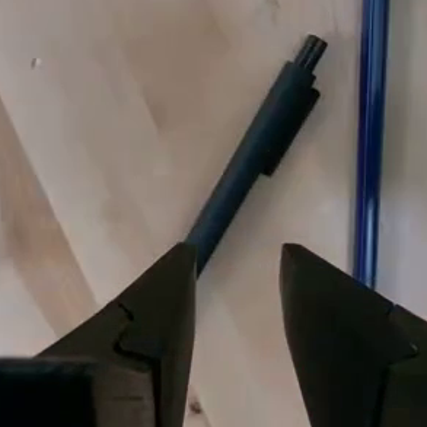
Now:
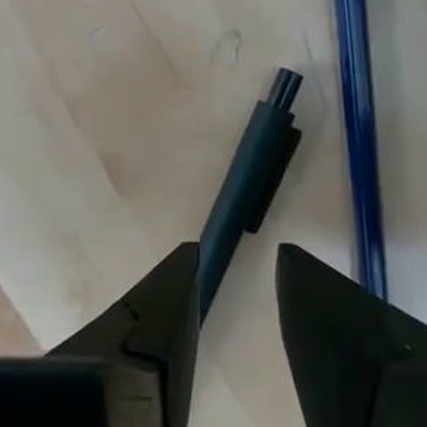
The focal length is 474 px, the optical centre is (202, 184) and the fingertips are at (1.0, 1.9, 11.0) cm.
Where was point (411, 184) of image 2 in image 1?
[409, 151]
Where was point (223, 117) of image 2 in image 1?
[255, 70]
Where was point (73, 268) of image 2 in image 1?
[110, 190]
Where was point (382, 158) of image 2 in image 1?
[387, 124]
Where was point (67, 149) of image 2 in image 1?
[118, 86]
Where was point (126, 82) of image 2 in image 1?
[175, 34]
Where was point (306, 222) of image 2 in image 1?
[315, 169]
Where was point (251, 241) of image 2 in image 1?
[265, 183]
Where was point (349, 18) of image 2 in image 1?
[373, 1]
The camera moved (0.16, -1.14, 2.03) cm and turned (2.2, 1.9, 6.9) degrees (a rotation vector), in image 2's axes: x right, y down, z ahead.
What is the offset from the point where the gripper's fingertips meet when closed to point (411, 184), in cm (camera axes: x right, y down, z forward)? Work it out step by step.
Match in image 1: (409, 151)
Lens distortion: small
With the camera's turn undone = (409, 151) rotated by (-2.2, -1.9, -6.9) degrees = (386, 146)
Parallax in y = 146 − 184 = -38 px
Pixels from centre = 146 − 184 = -38 px
Depth = (focal length × move down − pixels from centre × move ahead) / parallax = (474 × (-1.14) − (-38) × 2.03) / (-38) = (-540.36 − (-77.14)) / (-38) = -463.22 / (-38) = 12.2 cm
Right of the camera = (x − centre x) × depth / focal length = (411 − 202) × 12.2 / 474 = 5.4 cm
Down from the camera = (y − centre y) × depth / focal length = (184 − 184) × 12.2 / 474 = 0.0 cm
Offset = (right, down, depth) − fingertips = (5.4, 0.0, 12.2) − (1.0, 1.9, 11.0) = (4.4, -1.9, 1.2) cm
Would closing now pinch that exact spot? no
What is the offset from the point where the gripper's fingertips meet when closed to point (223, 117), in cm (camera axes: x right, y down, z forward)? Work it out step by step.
Match in image 1: (255, 70)
Lens distortion: small
With the camera's turn undone = (255, 70) rotated by (-2.2, -1.9, -6.9) degrees = (226, 85)
Parallax in y = 85 − 117 = -32 px
Pixels from centre = 85 − 184 = -99 px
Depth = (focal length × move down − pixels from centre × move ahead) / parallax = (474 × (-1.14) − (-99) × 2.03) / (-32) = (-540.36 − (-200.97)) / (-32) = -339.39 / (-32) = 10.6 cm
Right of the camera = (x − centre x) × depth / focal length = (223 − 202) × 10.6 / 474 = 0.5 cm
Down from the camera = (y − centre y) × depth / focal length = (117 − 184) × 10.6 / 474 = -1.5 cm
Offset = (right, down, depth) − fingertips = (0.5, -1.5, 10.6) − (1.0, 1.9, 11.0) = (-0.5, -3.4, -0.4) cm
Would closing now pinch that exact spot? no
